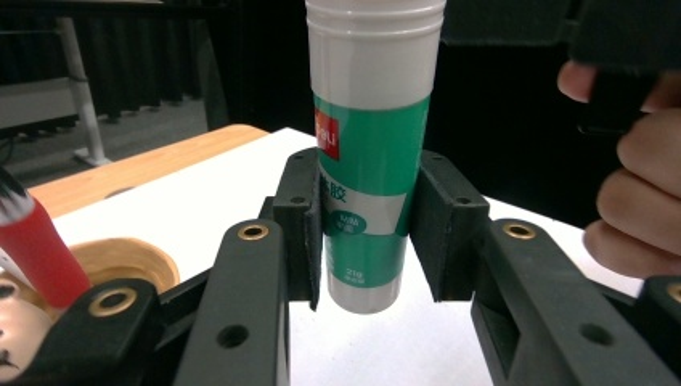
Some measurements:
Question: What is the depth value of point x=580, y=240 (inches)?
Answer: The depth is 14.3 inches.

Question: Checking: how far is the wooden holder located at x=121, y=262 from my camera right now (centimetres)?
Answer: It's roughly 17.1 centimetres from the lens.

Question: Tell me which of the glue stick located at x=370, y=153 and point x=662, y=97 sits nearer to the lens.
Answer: The glue stick located at x=370, y=153 is closer.

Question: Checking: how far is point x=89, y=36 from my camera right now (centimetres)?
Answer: It's roughly 177.5 centimetres from the lens.

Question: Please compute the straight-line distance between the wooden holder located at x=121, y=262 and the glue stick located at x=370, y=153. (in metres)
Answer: About 0.161 metres apart.

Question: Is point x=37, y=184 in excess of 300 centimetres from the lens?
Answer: No.

